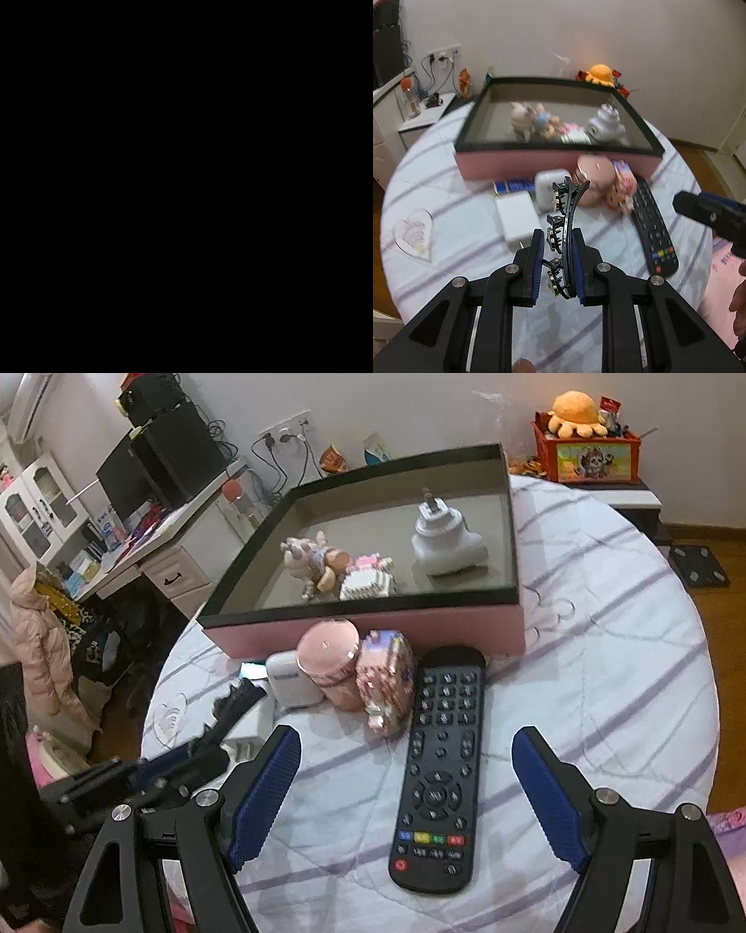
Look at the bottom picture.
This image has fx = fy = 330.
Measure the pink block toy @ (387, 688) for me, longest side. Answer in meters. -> roughly 0.06 m
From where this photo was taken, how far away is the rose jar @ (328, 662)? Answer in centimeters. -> roughly 20 cm
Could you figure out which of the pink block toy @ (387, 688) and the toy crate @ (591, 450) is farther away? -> the toy crate
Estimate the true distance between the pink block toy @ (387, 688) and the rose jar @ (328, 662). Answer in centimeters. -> roughly 4 cm
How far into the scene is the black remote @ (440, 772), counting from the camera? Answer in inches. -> roughly 7 in
